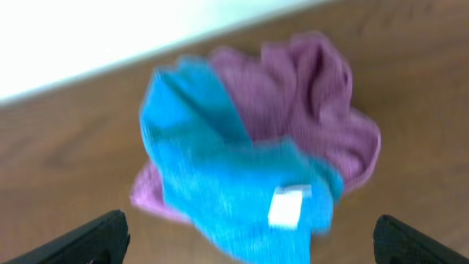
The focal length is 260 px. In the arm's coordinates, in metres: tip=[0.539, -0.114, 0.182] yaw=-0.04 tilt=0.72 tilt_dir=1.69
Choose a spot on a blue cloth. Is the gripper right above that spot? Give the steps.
Blue cloth: pixel (223, 173)
Spot straight below the gripper: (267, 223)
Offset right in the picture ≈ -0.028 m
Offset up in the picture ≈ 0.035 m
Picture right, in the arm's axes = (cos(yaw), sin(yaw)) = (cos(-0.04), sin(-0.04)) = (0.999, -0.040)
Picture up, in the arm's axes = (-sin(yaw), cos(yaw)) = (0.040, 0.999)
Move = offset right × picture right + offset up × picture up = -0.028 × (0.999, -0.040) + 0.035 × (0.040, 0.999) = (-0.027, 0.036) m
Target = tip + move = (0.539, -0.114) + (-0.027, 0.036) = (0.512, -0.078) m
Distance to move = √((-0.027)² + 0.036²) = 0.045 m
Lined up (within 0.02 m)? 0.045 ≥ 0.02, so no
